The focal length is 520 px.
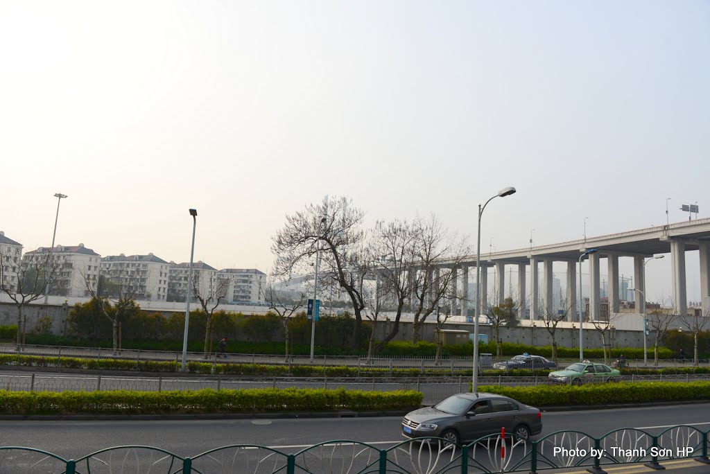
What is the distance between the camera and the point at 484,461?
39.5ft

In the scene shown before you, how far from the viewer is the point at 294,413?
707 inches

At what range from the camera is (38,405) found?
15.6 metres

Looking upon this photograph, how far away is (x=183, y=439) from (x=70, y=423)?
4.09 meters

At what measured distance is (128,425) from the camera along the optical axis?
15.3 meters

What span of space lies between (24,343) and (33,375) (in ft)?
68.1

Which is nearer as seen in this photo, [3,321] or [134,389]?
[134,389]

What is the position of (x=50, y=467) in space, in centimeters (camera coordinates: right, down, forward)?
(-601, 456, 1027)

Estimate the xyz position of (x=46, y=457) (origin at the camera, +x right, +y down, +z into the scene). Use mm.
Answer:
(-6442, 4601, 10859)

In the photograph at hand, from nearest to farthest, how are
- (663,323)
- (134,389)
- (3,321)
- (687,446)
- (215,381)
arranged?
(687,446)
(134,389)
(215,381)
(3,321)
(663,323)

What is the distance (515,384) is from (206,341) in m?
20.1

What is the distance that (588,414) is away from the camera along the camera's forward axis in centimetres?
2047

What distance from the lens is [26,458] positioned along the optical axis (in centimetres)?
1080

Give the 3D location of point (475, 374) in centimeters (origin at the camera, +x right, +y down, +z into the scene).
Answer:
(459, 525, 1981)

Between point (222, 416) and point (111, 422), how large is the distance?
333 centimetres

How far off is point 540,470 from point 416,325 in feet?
101

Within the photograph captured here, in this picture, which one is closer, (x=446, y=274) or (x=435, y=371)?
(x=435, y=371)

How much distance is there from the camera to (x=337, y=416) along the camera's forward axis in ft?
60.0

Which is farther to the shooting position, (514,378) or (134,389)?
(514,378)

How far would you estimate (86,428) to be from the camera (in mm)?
14492

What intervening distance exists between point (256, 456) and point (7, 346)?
30731 millimetres

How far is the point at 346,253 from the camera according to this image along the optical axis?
1571 inches

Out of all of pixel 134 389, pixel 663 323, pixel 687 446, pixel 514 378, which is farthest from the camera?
pixel 663 323
